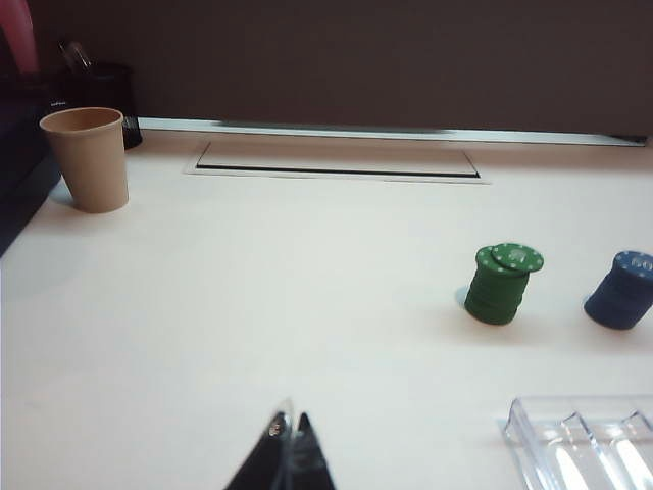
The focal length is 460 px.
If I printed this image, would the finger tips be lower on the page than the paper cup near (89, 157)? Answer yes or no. yes
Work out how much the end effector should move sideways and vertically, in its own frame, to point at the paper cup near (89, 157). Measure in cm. left by 23.5, down by 6.5
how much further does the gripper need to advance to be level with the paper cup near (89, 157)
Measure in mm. 373
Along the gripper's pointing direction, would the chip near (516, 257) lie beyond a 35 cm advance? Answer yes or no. no
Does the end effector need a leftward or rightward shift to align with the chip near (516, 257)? right
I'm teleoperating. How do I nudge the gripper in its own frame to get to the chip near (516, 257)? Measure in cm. right by 14.5, down by 10.0, forward by 24.3
